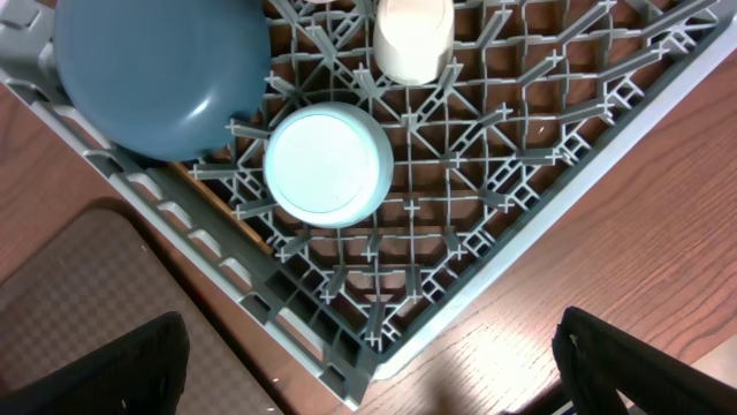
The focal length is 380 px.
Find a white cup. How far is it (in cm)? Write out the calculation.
Location: (412, 30)
Edges: (374, 42), (451, 42)
Apparent span = 451 - 374 = 77 px
True span ≈ 6.2 cm
Distance from the camera = focal length × true span / apparent span = 380 × 6.2 / 77 = 30.6 cm
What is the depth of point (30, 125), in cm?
44.0
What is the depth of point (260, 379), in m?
0.445
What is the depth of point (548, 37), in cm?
35.2
